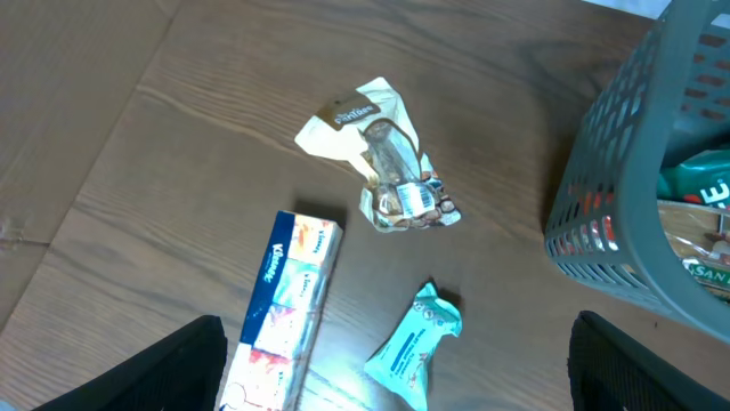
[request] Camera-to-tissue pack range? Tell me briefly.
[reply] Close to 16 in.
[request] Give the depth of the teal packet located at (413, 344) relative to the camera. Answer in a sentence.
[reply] I'd say 16 in.
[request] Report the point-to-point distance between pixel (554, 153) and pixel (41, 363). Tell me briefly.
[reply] Estimated: 29 in.
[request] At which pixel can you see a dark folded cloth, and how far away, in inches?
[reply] There isn't a dark folded cloth in this view.
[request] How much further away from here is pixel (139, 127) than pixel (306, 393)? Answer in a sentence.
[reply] That's about 4 in.
